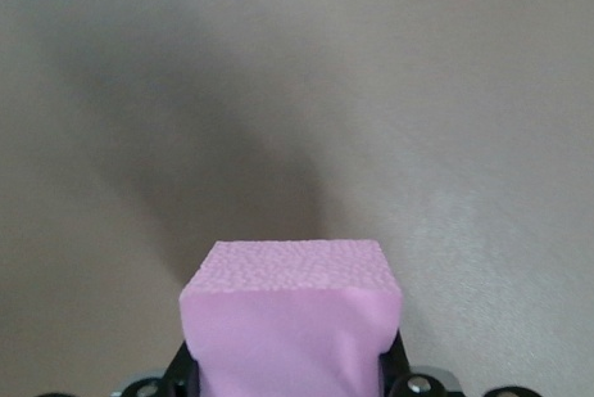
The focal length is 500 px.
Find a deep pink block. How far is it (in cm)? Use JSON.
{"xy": [290, 321], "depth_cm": 13.1}
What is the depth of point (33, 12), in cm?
23.6
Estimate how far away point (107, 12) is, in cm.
23.6
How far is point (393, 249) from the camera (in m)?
0.240
